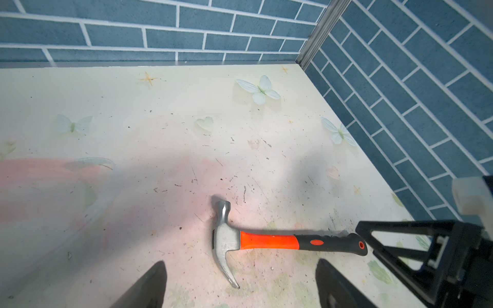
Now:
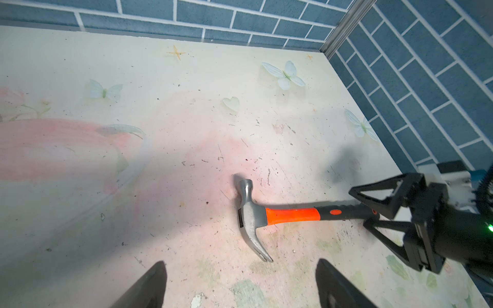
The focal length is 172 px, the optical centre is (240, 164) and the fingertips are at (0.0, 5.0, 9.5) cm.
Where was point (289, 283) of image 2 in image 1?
[268, 302]
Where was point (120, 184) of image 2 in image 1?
[88, 218]
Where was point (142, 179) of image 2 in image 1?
[111, 211]
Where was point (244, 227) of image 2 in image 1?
[215, 250]
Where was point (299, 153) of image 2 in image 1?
[276, 166]
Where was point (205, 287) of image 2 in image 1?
out of view
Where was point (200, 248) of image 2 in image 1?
[173, 276]
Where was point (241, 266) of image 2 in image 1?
[217, 290]
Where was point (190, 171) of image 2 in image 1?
[162, 197]
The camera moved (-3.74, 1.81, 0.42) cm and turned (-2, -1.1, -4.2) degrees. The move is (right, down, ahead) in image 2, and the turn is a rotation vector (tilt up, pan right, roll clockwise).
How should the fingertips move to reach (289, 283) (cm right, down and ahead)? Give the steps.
Match in image 1: (268, 302)
Lens distortion: small
Without the rotation = (268, 302) rotated by (2, 1.1, 4.2) degrees = (261, 294)
Disparity in x = 261 - 289 = -28 px
Pixels from centre = 261 - 240 = 21 px
Depth = (focal length * move right - pixels from centre * move ahead) / disparity = (172 * (-3.74) - 21 * 0.42) / (-28) = (-643.28 - 8.82) / (-28) = -652.1 / (-28) = 23.3 cm
Right of the camera ~ 6.7 cm
Down from the camera ~ 14.9 cm
Offset = (right, down, depth) - fingertips = (6.7, 14.9, 23.3) - (0.0, 5.0, 9.5) = (6.7, 9.9, 13.8) cm
Between the fingers? no
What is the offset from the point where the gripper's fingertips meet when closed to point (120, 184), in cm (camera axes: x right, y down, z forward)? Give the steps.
Match in image 1: (88, 218)
Lens distortion: small
Without the rotation = (88, 218) rotated by (2, 1.1, 4.2) degrees = (92, 200)
Disparity in x = 92 - 120 = -28 px
Pixels from centre = 92 - 240 = -148 px
Depth = (focal length * move right - pixels from centre * move ahead) / disparity = (172 * (-3.74) - (-148) * 0.42) / (-28) = (-643.28 - (-62.16)) / (-28) = -581.12 / (-28) = 20.8 cm
Right of the camera ~ -14.5 cm
Down from the camera ~ 2.1 cm
Offset = (right, down, depth) - fingertips = (-14.5, 2.1, 20.8) - (0.0, 5.0, 9.5) = (-14.5, -2.9, 11.3) cm
Between the fingers? no
